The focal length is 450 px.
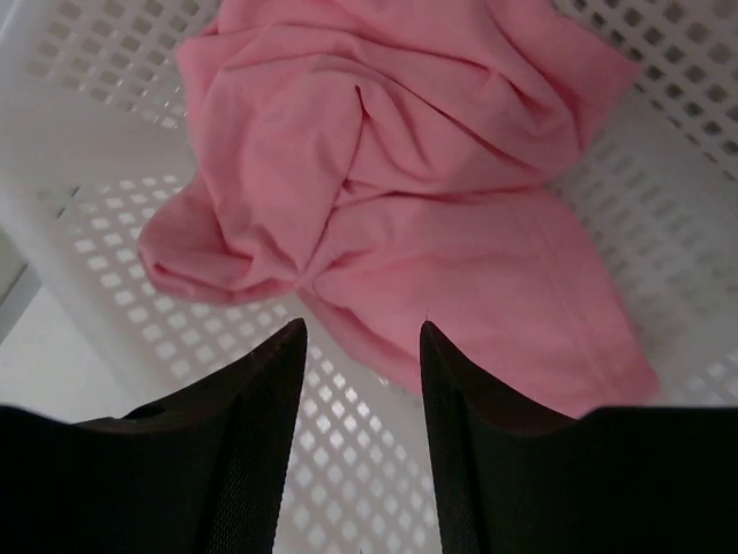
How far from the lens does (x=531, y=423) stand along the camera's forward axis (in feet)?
0.230

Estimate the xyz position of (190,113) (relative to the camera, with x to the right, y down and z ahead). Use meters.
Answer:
(-0.098, -0.083, 0.233)

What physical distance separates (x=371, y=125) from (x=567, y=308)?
12.6 centimetres

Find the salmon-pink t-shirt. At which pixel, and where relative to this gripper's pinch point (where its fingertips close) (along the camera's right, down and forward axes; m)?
[404, 208], offset (0.017, -0.049, 0.060)

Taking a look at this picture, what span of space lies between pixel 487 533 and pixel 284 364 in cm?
6.8

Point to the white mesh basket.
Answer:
[105, 69]

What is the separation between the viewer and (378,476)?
0.230 meters

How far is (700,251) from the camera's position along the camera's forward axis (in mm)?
208

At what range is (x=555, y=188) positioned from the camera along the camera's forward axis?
220mm

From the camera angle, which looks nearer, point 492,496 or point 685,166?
point 492,496

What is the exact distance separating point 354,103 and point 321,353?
136 mm

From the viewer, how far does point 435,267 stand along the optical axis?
0.733 feet

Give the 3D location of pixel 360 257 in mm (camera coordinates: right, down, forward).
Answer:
(-9, -8, 225)

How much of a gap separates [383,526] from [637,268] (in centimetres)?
17.6

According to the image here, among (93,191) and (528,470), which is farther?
(93,191)

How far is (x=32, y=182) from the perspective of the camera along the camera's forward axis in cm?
21.0

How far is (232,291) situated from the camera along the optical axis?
224 millimetres

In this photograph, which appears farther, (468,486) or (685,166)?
(685,166)

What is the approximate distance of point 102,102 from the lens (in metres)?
0.222
